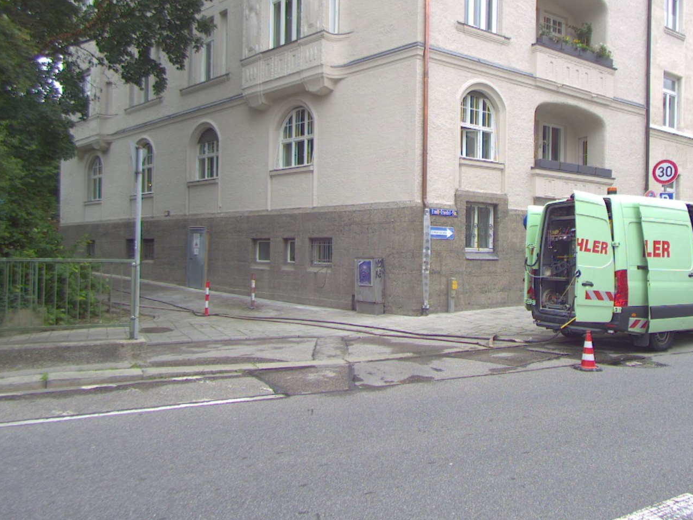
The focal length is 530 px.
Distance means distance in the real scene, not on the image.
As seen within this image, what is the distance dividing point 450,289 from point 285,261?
18.4 ft

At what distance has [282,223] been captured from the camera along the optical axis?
55.1 feet

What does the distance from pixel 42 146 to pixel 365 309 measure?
9.18 m

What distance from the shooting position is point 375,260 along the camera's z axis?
1382 centimetres

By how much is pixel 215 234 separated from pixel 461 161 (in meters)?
9.35

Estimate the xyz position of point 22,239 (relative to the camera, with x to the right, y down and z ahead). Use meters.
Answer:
(-7.52, -0.46, 12.78)

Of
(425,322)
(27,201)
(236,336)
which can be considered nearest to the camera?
(236,336)

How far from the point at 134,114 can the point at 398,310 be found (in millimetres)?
16234

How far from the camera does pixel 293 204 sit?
1648cm

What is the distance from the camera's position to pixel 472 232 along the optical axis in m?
14.7

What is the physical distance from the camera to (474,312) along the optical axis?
13359 mm

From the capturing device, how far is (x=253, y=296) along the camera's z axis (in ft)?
55.6

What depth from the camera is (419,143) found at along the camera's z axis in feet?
44.5

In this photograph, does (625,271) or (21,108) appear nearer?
(625,271)

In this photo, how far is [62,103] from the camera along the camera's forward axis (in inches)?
586

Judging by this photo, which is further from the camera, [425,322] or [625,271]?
[425,322]

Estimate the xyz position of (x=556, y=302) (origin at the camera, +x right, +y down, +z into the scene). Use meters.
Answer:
(3.72, 0.73, 9.25)

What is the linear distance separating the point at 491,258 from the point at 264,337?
25.1ft

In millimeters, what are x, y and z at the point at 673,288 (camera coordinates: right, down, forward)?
(5600, 469, 8831)

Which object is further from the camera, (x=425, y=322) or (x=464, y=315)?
(x=464, y=315)

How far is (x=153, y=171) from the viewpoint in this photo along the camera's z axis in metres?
22.5

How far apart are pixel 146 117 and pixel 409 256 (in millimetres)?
14996

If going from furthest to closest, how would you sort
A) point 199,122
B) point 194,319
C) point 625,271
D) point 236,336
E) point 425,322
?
point 199,122 > point 194,319 > point 425,322 > point 236,336 > point 625,271
